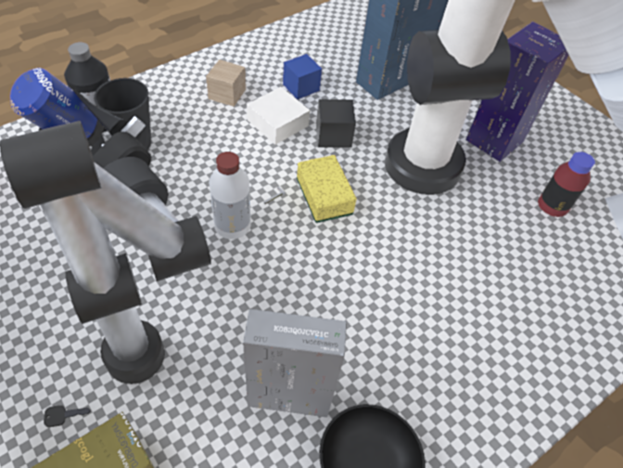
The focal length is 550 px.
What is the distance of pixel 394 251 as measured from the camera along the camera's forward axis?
0.80 m

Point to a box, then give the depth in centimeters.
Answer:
(521, 92), 82.0 centimeters

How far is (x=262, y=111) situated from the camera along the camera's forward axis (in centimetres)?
90.5

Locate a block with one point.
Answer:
(226, 83)

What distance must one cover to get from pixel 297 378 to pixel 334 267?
238 mm

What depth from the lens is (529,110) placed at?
2.786 feet

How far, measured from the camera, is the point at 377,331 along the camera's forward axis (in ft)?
2.38

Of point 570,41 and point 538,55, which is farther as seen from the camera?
point 538,55

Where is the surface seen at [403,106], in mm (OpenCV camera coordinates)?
(162, -225, 989)

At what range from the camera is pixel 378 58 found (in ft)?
3.08

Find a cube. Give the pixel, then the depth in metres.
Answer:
(336, 123), 0.871 metres

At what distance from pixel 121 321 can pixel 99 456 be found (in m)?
0.13

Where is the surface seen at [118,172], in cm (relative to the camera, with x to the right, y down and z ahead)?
(-20.9, -6.7, 58.8)

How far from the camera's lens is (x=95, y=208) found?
45.1cm

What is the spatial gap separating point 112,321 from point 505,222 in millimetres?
582

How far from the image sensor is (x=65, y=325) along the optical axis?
69.5 cm

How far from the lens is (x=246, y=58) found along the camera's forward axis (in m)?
1.04

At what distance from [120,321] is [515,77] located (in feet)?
2.08
